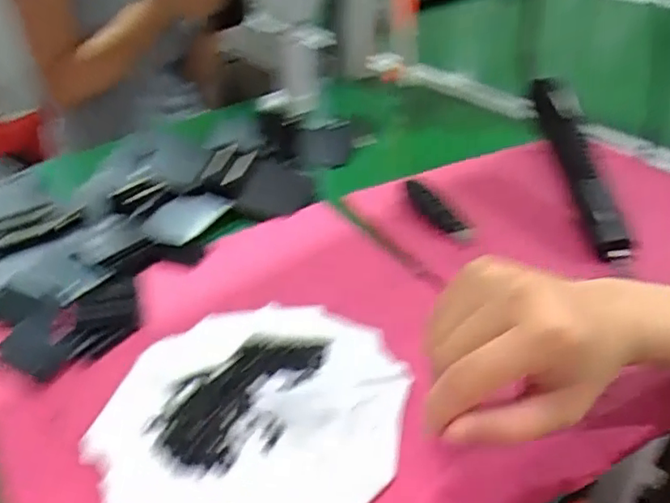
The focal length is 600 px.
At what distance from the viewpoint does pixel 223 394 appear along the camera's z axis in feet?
1.230

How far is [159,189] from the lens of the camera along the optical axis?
546 mm

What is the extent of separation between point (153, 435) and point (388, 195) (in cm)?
31.0

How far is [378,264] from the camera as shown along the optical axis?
486 millimetres

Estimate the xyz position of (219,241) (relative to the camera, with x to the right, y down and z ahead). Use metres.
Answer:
(-0.100, -0.008, 0.511)

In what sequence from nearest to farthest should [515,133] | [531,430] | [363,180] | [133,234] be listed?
[531,430] < [133,234] < [363,180] < [515,133]

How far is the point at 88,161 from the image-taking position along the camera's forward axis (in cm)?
64.8

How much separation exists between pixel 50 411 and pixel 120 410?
0.140 ft

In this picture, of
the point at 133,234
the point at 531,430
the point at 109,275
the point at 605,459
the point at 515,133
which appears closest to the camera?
the point at 531,430

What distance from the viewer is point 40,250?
484 millimetres

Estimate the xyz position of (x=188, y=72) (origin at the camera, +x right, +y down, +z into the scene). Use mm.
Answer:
(-308, -377, 1240)

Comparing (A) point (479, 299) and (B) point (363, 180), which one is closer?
(A) point (479, 299)

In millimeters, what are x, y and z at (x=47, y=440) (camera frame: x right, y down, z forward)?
(-169, 111, 340)

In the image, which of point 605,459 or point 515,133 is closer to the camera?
point 605,459

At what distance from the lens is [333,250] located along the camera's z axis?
0.499m

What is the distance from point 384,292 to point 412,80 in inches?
19.21

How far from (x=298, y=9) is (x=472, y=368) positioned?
0.669 meters

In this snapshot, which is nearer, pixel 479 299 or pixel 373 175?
pixel 479 299

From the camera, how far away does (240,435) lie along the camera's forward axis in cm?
35.0

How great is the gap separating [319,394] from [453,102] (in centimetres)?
53.4

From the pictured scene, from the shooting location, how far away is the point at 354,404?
36.5 cm

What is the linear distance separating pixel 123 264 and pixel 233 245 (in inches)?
3.62

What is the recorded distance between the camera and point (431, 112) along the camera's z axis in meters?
0.768
